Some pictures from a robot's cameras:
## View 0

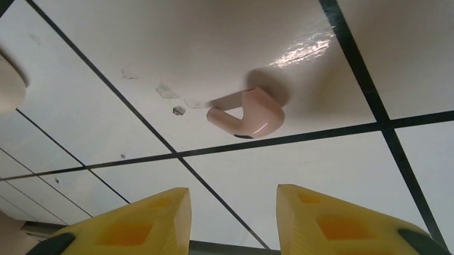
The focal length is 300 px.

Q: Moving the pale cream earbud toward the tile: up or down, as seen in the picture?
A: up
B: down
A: B: down
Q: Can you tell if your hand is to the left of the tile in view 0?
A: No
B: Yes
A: B: Yes
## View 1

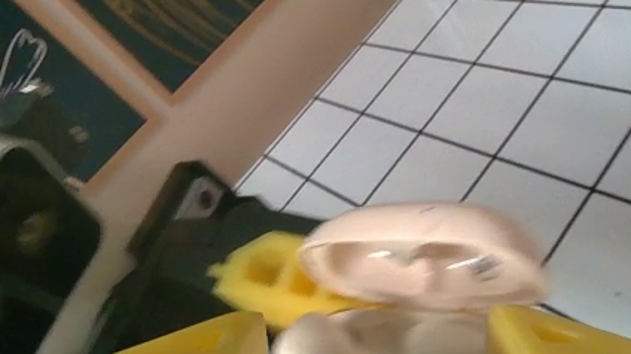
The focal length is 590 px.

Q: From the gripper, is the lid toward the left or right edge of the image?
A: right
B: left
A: A: right
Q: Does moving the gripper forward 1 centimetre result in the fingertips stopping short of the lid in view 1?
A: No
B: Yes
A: B: Yes
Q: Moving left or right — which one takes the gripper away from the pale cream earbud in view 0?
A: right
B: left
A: B: left
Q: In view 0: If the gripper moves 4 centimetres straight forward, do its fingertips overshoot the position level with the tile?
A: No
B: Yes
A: B: Yes
